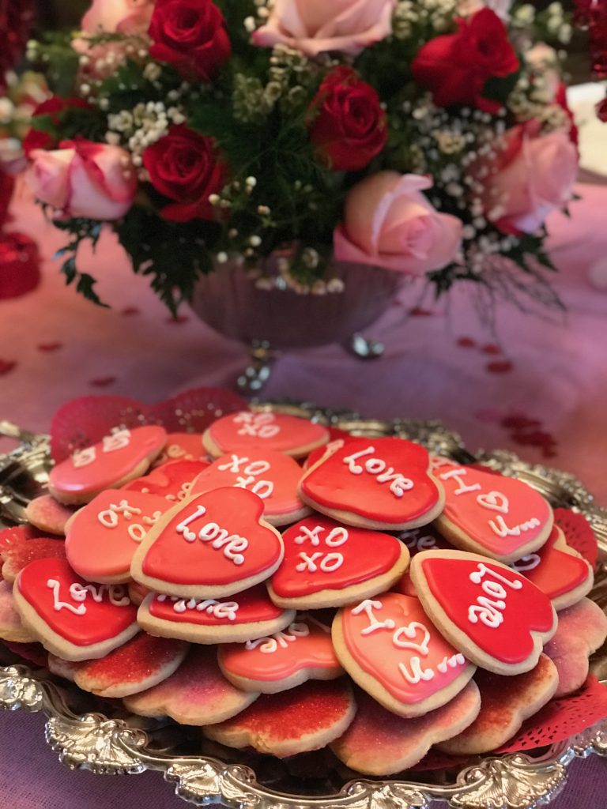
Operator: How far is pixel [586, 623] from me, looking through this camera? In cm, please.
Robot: Pixel [586, 623] has a depth from the camera of 57.2 centimetres.
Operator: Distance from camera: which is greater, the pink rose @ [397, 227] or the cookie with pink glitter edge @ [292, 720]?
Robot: Comparing the cookie with pink glitter edge @ [292, 720] and the pink rose @ [397, 227], the more distant object is the pink rose.
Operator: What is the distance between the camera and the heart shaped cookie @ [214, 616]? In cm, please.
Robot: From where the picture was taken, the heart shaped cookie @ [214, 616] is about 53.2 centimetres away.
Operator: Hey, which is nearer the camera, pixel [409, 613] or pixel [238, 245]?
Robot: Of pixel [238, 245] and pixel [409, 613], the one nearer the lens is pixel [409, 613].
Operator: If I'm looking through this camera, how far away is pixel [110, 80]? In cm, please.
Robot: Looking through the camera, pixel [110, 80] is about 71.0 centimetres away.
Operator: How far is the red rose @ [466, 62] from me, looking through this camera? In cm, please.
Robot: Relative to the camera, the red rose @ [466, 62] sits at a depth of 67.7 centimetres.
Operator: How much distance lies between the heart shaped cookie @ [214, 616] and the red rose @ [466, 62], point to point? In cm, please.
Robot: The estimated distance from the red rose @ [466, 62] to the heart shaped cookie @ [214, 616] is 36.9 centimetres.
